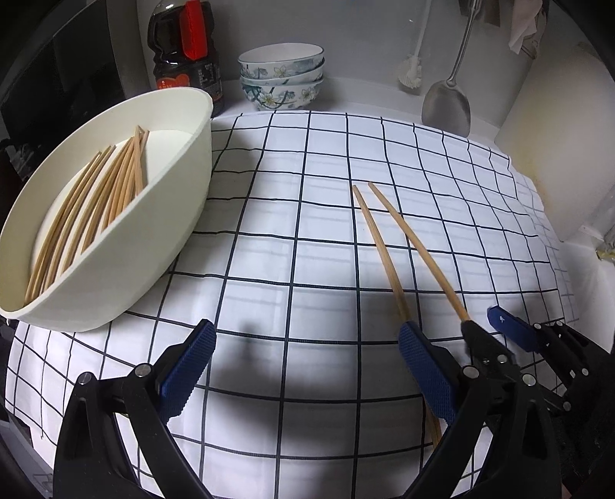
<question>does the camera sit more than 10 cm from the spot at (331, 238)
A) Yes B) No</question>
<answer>A</answer>
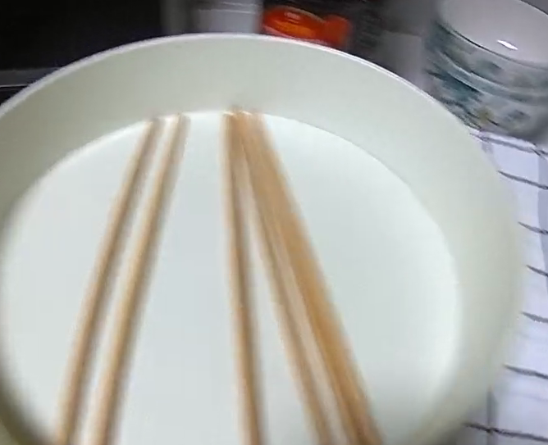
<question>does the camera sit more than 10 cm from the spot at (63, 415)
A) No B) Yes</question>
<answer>B</answer>
